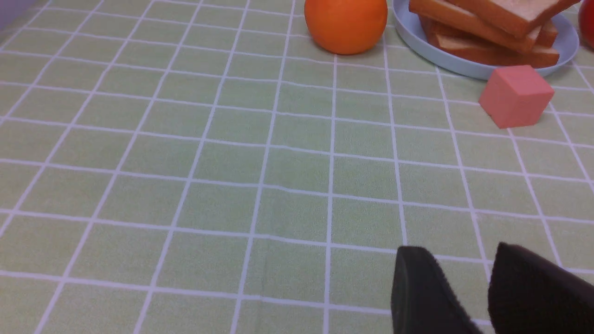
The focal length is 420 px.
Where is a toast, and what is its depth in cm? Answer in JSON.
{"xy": [458, 17], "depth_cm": 37.1}
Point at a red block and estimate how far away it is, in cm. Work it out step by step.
Location: (516, 96)
Edges: (497, 125), (533, 68)
Size in pixels = sqrt((533 - 497)^2 + (125 - 68)^2) = 67 px
Actual size: about 5.3 cm
Depth = focal length * actual size / size in pixels = 420 * 5.3 / 67 = 33.2 cm
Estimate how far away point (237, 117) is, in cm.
32.7
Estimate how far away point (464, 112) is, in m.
0.35
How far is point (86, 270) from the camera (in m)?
0.23
